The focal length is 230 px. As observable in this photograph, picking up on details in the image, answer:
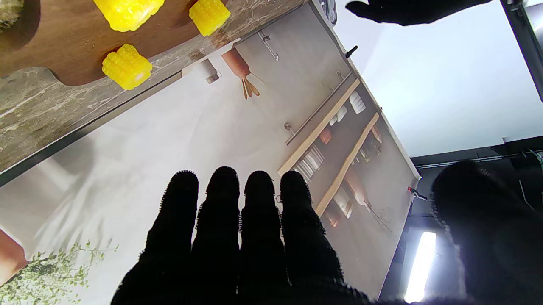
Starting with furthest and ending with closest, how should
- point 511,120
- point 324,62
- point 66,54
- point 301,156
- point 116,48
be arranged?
point 511,120, point 324,62, point 301,156, point 116,48, point 66,54

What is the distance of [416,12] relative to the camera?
0.320 m

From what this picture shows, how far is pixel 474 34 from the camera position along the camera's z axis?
1.730 m

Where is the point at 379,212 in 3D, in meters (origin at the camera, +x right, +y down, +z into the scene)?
(0.561, 0.296, 1.122)

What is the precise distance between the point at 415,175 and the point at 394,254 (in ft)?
1.731

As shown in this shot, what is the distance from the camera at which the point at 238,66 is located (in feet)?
2.622

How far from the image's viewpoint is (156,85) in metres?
0.575

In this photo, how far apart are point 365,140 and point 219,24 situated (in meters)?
1.049

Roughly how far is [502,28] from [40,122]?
2.570 m

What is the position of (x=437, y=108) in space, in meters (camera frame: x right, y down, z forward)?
(1.721, -0.430, 2.278)

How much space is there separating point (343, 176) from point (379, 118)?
1.584 ft

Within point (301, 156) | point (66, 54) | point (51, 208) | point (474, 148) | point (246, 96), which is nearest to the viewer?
point (66, 54)

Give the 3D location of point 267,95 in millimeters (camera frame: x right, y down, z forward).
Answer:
(14, -205, 854)

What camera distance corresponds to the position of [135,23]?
172 millimetres

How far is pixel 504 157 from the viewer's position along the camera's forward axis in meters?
2.358

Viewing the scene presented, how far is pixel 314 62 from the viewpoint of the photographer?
104.1 cm

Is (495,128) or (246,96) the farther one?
(495,128)

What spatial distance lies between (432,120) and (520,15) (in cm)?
106.1

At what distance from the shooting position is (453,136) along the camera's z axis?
2446 mm

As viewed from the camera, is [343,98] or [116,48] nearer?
[116,48]

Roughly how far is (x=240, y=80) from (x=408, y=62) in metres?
1.959

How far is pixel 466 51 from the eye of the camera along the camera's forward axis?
1827 millimetres

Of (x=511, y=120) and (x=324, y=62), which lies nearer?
(x=324, y=62)
